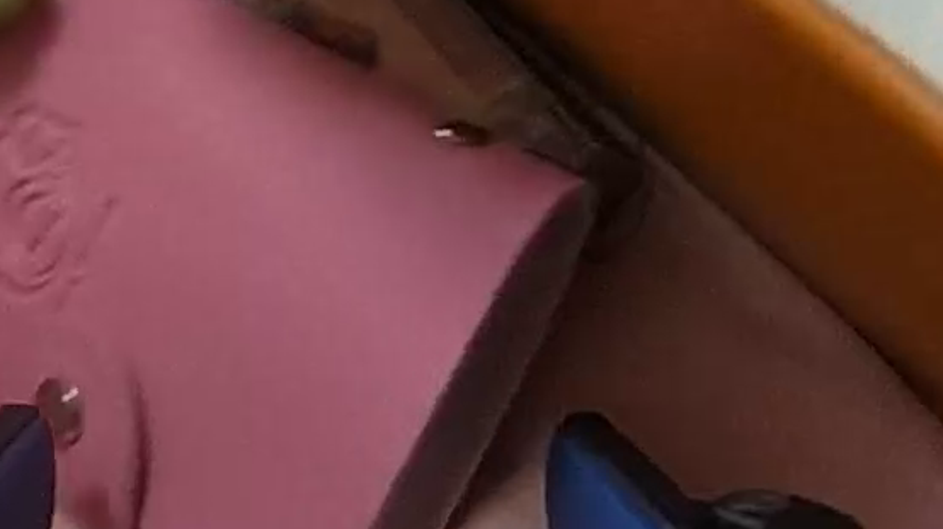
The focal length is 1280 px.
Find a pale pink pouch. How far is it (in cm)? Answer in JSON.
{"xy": [274, 298], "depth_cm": 16.1}
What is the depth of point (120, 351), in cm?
17.3
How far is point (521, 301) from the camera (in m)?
0.155
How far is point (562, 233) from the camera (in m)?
0.157
